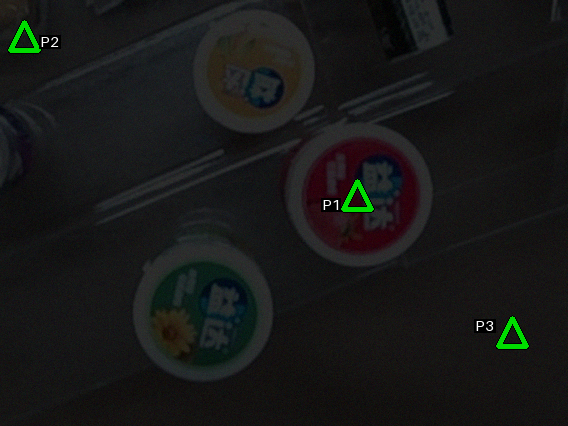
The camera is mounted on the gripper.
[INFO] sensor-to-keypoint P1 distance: 31.5 centimeters
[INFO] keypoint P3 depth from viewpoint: 56.4 centimeters
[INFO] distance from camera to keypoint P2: 47.9 centimeters
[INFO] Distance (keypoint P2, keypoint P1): 26.5 centimeters
